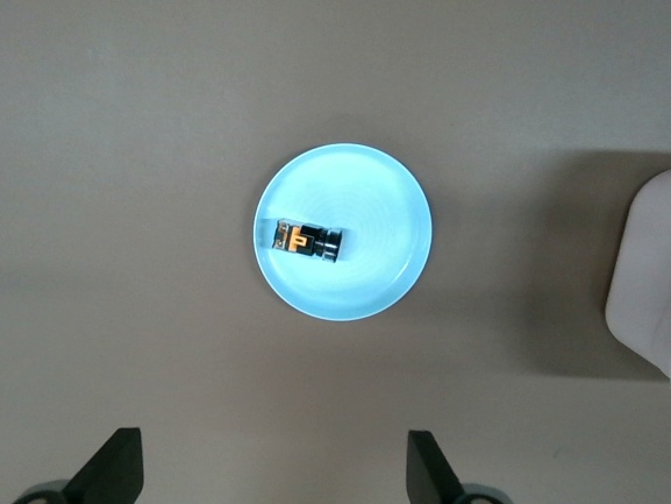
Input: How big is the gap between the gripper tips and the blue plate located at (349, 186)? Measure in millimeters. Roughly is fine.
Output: Around 353mm
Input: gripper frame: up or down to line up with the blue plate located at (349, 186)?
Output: Up
